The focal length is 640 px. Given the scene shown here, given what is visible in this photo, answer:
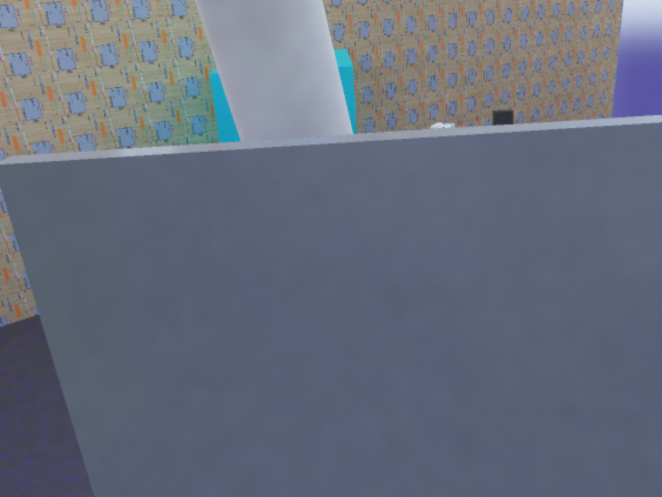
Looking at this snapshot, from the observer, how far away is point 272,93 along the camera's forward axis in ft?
1.372

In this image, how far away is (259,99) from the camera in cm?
42.1

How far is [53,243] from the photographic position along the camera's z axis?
377 mm

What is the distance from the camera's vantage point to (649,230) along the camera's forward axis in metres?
0.376

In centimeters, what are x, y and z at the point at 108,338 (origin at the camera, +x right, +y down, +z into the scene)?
(-13.4, 5.5, 40.0)

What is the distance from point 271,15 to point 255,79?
4.0 cm

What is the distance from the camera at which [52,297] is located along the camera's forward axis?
39.0 centimetres

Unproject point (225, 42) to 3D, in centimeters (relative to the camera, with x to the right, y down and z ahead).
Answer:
(-6.4, -12.7, 41.1)

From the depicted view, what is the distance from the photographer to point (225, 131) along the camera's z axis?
9.167 ft

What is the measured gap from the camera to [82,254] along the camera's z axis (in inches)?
14.96

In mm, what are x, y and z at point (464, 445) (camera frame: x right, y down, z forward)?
(93, 137, 434)

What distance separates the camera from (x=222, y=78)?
43.6cm

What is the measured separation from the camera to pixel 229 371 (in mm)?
410

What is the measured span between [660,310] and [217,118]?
2.542m
